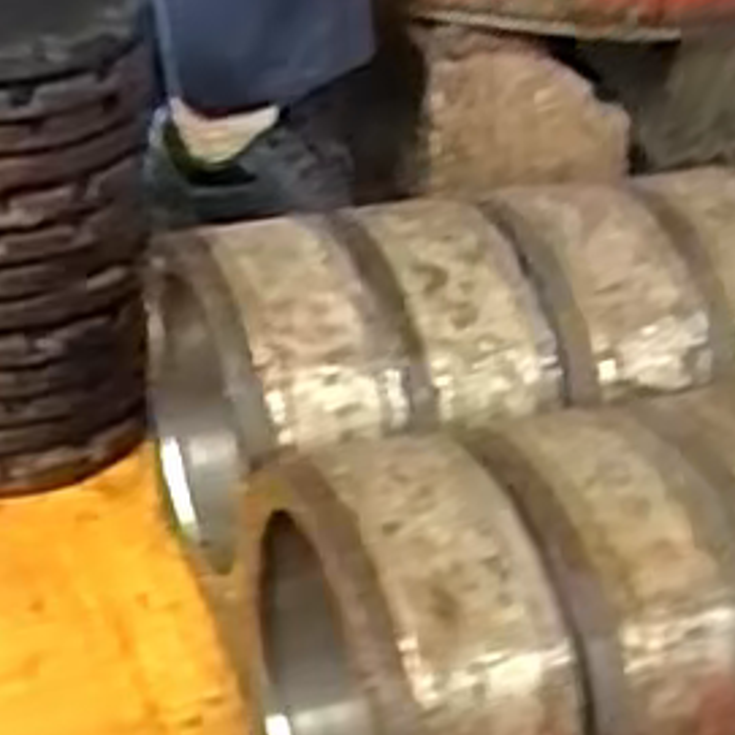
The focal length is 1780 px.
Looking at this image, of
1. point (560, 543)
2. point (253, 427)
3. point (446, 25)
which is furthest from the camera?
point (446, 25)

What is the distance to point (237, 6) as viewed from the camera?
124.2cm

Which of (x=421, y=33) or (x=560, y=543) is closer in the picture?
(x=560, y=543)

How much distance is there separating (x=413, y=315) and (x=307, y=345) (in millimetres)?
59

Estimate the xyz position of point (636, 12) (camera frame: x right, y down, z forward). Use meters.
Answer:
(0.201, -0.265, 1.335)

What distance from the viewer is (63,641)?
1060mm

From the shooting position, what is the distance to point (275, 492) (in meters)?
0.865

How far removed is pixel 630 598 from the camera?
0.778m

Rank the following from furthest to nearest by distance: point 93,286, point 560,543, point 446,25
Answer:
1. point 446,25
2. point 93,286
3. point 560,543

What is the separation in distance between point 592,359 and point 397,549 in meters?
0.221

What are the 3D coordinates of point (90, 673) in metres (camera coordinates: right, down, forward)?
(-0.161, 0.179, 1.041)

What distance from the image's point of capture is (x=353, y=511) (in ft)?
2.626

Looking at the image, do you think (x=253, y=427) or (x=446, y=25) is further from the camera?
(x=446, y=25)

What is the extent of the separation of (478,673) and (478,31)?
709 mm

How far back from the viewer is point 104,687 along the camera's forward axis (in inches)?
40.80

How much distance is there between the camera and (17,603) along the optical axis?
1.078m

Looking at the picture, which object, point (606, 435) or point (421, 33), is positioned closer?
point (606, 435)

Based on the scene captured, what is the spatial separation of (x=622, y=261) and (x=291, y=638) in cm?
28.1

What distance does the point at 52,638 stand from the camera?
1.062 metres

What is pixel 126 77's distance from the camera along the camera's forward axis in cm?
104.9

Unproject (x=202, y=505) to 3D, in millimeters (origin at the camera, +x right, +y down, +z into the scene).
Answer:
(-96, 80, 1036)

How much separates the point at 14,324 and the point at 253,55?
0.941 ft

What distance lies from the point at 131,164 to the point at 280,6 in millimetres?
228
